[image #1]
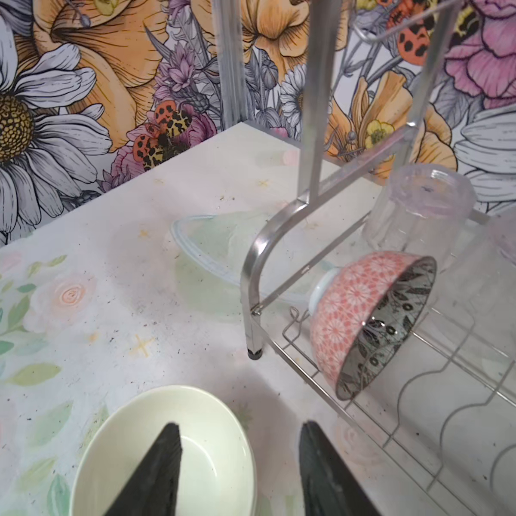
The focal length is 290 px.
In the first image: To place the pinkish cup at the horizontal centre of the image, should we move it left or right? Left
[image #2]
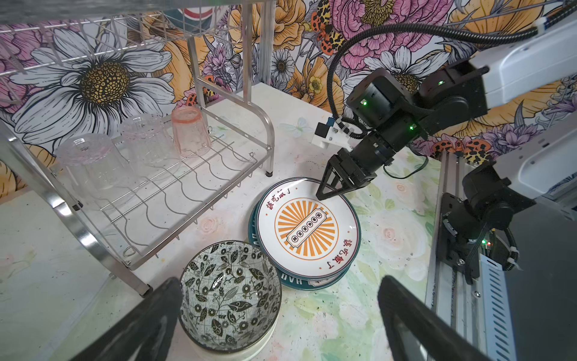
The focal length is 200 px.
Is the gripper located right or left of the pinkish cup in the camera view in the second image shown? Right
